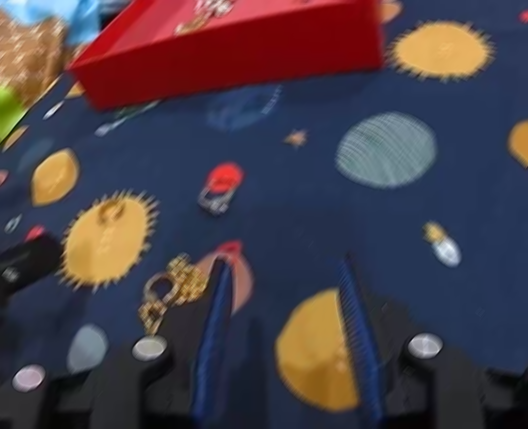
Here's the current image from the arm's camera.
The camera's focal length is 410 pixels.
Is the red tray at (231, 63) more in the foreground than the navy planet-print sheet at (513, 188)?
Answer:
no
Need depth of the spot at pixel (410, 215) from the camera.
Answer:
It's roughly 16.8 centimeters from the lens.
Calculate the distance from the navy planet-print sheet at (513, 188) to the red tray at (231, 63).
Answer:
It comes to 18.6 centimeters.
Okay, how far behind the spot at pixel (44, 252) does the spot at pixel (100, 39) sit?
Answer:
The spot at pixel (100, 39) is farther by 15.0 centimeters.
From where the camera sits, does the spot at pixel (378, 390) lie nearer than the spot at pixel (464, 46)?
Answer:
yes
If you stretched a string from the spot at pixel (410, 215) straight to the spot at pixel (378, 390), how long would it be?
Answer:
Around 11.0 centimeters, point to point.
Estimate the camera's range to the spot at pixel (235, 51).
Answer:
Around 24.3 centimeters.
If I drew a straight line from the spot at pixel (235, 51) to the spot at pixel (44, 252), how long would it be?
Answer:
About 16.5 centimeters.
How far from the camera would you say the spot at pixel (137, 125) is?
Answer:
About 28.4 centimeters from the camera.
